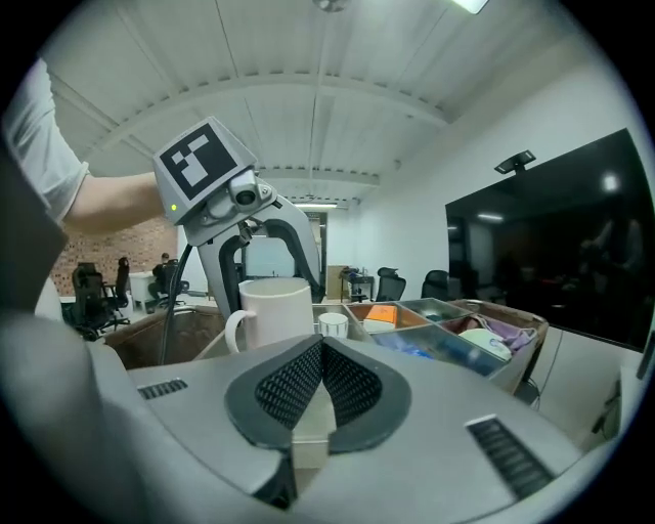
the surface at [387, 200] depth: 8.4 ft.
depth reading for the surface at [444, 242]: 4.6 ft.
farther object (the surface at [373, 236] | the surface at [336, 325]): The surface at [373, 236].
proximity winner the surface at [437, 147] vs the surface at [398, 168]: The surface at [437, 147].
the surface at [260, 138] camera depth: 6.0 ft.
